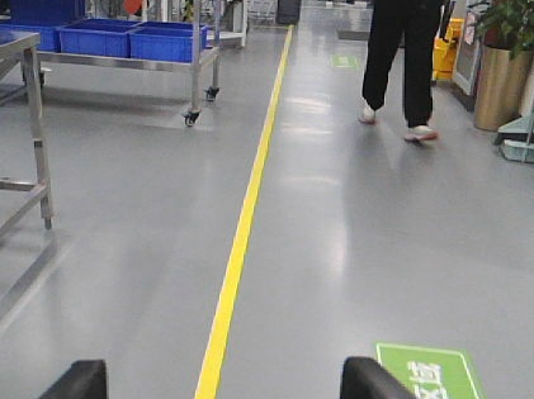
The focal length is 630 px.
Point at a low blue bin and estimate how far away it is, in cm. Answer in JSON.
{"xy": [89, 37], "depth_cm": 407.6}
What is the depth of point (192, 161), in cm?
347.8
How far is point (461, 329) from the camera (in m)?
2.07
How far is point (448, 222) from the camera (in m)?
2.87
